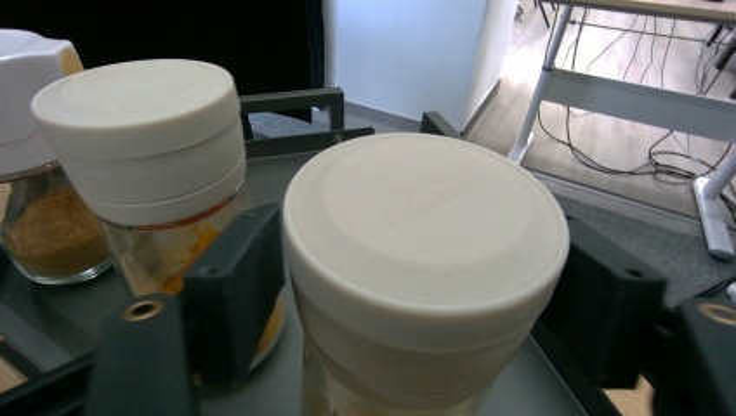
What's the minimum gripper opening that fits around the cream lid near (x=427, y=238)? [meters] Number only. 0.051
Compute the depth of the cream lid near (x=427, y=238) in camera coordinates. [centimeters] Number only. 6.6
